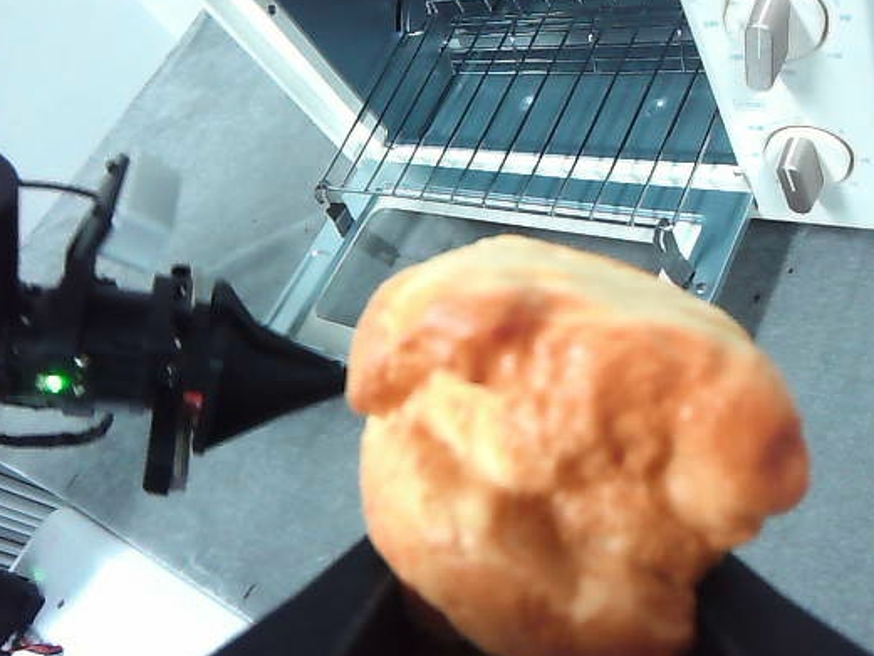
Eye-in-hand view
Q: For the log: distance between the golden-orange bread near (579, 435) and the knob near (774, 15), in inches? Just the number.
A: 9.0
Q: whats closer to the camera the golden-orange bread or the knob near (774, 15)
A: golden-orange bread
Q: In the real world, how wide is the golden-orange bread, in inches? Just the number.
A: 1.9
